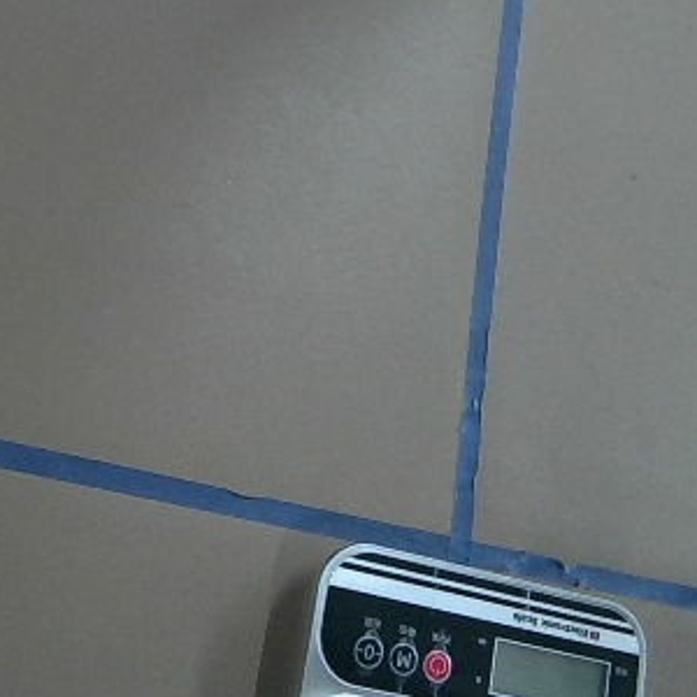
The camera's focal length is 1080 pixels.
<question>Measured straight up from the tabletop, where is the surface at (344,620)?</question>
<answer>16 millimetres.</answer>
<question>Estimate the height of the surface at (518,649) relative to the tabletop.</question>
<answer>19 millimetres.</answer>
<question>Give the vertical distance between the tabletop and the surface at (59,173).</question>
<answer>0 millimetres.</answer>
